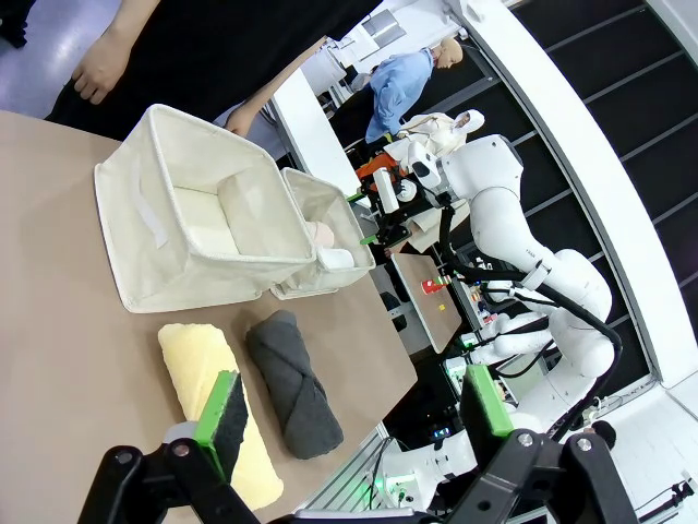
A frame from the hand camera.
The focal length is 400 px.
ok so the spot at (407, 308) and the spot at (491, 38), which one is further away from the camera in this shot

The spot at (491, 38).

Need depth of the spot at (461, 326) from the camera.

301 cm.

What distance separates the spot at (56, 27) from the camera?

134 cm.

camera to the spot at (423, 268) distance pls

255 cm.

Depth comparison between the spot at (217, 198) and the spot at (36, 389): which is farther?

The spot at (217, 198).

